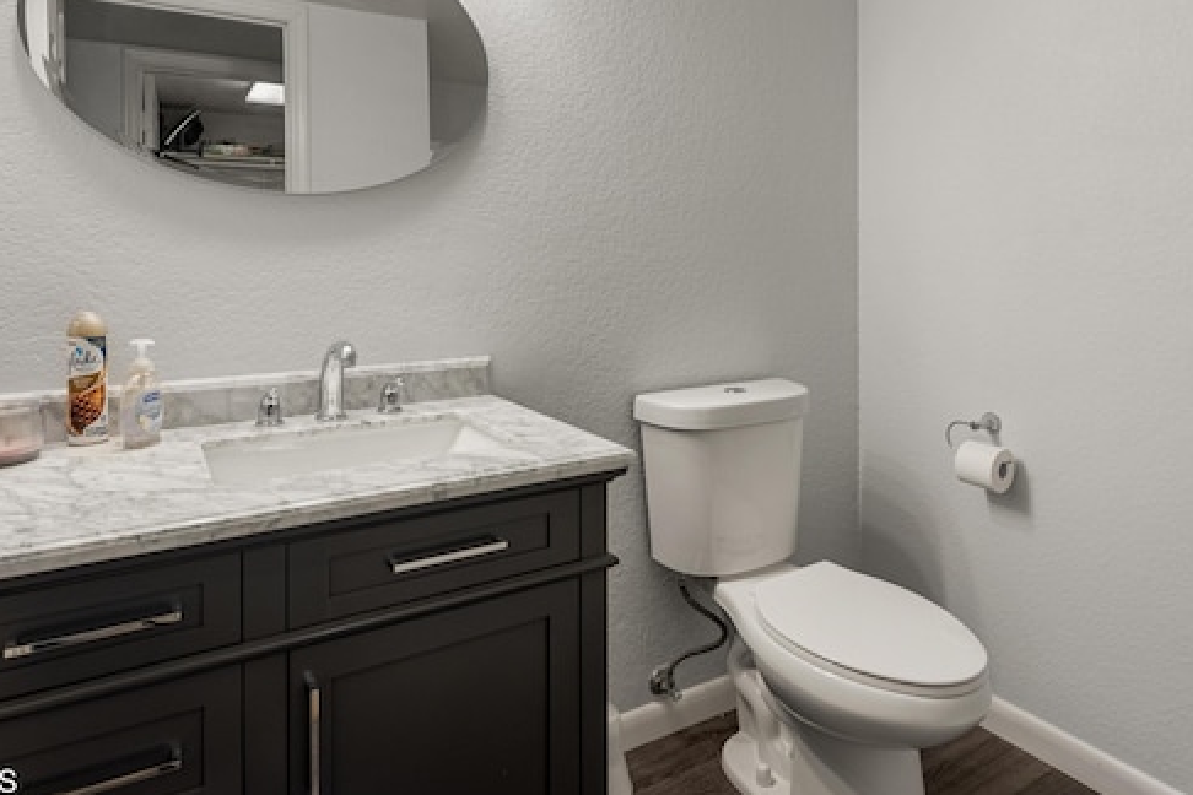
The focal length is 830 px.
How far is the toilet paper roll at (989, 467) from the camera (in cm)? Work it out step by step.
Edges: (953, 467), (1017, 467)
Physical span ≈ 15.2 cm
Span in the image = 1017 - 953 = 64 px
Distance from the camera = focal length · physical span / span in the image = 830 · 15.2 / 64 = 197.1 cm
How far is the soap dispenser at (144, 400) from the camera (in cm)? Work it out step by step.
Edges: (141, 338), (141, 448)
Physical span ≈ 17.6 cm
Span in the image = 448 - 338 = 110 px
Distance from the camera = focal length · physical span / span in the image = 830 · 17.6 / 110 = 132.8 cm
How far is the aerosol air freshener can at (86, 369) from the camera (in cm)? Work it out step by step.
Edges: (87, 311), (86, 443)
Physical span ≈ 20.8 cm
Span in the image = √((87 - 86)² + (443 - 311)²) = 132 px
Distance from the camera = focal length · physical span / span in the image = 830 · 20.8 / 132 = 130.8 cm
